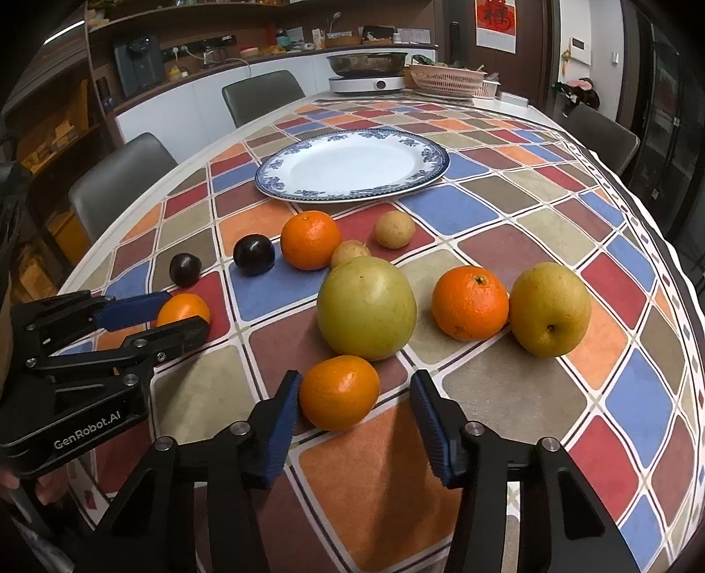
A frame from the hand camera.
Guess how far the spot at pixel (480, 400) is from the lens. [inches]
4.5
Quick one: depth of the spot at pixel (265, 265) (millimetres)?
175
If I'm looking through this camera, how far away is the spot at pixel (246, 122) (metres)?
0.711
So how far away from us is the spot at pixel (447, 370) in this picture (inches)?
5.0
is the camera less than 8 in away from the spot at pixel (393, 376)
yes
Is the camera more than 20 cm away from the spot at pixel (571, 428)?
no
